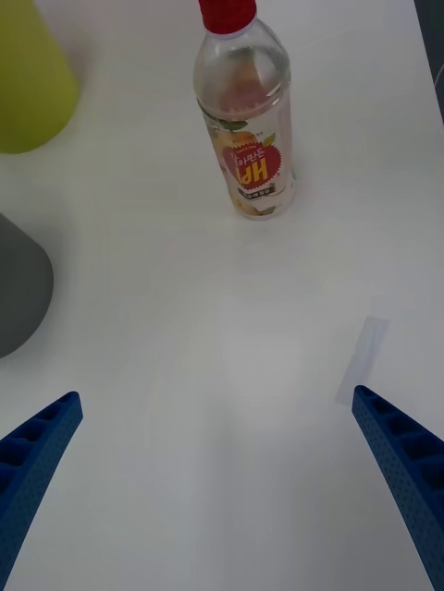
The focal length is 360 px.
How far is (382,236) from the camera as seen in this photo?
13.52 inches

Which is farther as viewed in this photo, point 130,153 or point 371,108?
point 130,153

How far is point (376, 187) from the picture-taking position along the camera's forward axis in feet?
1.179

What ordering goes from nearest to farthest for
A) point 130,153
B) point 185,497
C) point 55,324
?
1. point 185,497
2. point 55,324
3. point 130,153

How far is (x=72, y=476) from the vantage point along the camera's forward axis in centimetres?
34.4

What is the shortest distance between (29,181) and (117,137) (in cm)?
12.9

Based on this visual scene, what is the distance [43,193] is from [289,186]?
30.9 cm

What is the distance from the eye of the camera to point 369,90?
1.293ft

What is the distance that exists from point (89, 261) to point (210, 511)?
0.921 ft

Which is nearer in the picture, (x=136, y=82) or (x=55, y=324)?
(x=55, y=324)

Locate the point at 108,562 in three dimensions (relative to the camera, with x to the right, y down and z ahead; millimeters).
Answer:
(-98, 232, 315)

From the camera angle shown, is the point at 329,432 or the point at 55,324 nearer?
the point at 329,432

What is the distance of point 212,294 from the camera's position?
14.31 inches

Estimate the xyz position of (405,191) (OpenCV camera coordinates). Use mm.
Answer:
(180, -103, 352)

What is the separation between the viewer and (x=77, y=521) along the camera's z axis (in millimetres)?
331

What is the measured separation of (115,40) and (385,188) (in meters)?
0.426

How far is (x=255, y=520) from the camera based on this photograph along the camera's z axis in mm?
298

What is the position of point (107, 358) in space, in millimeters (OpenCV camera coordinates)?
(-115, 62, 369)

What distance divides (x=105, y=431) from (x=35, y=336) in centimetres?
13.6

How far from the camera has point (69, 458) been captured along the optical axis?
1.145 ft

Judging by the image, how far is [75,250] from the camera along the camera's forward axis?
41.6cm

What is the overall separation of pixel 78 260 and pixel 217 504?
0.950 feet

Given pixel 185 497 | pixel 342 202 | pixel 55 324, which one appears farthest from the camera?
pixel 55 324
